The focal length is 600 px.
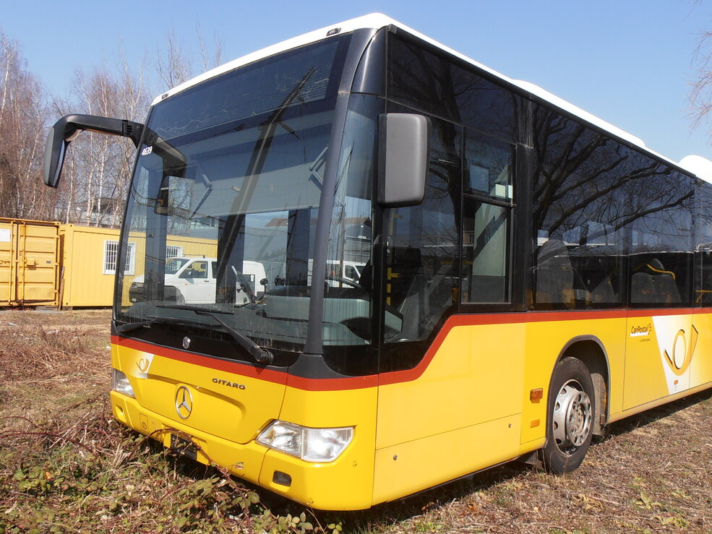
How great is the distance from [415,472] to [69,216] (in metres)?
37.4

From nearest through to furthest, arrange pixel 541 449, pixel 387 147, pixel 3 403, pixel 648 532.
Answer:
pixel 387 147 < pixel 648 532 < pixel 541 449 < pixel 3 403

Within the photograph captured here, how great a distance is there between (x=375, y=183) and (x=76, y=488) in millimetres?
2722

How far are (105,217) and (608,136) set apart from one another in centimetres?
3448

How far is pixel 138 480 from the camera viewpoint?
13.5 ft

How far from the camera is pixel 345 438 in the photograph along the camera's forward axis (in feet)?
10.4

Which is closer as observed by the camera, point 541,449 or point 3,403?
point 541,449

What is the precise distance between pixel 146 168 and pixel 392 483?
2883mm

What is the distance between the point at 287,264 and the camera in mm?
3381

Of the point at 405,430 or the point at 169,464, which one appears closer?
the point at 405,430

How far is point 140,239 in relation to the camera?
4494 millimetres

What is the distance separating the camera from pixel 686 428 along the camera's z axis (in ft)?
22.5

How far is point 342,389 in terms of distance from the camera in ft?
10.2

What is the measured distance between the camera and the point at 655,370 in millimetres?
6293

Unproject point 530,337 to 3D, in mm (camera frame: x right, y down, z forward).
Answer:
(1299, 522, 4453)

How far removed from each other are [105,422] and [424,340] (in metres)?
2.84

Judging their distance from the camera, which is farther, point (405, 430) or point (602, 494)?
point (602, 494)

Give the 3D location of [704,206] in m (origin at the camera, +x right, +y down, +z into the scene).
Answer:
(4.47, -0.78, 7.63)

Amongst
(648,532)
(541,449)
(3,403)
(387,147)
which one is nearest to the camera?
(387,147)

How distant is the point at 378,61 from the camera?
336 centimetres

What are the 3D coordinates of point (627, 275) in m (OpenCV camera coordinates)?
(2.66, 0.08, 5.84)

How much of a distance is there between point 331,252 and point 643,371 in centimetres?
438

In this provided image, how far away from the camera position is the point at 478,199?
4.04 metres
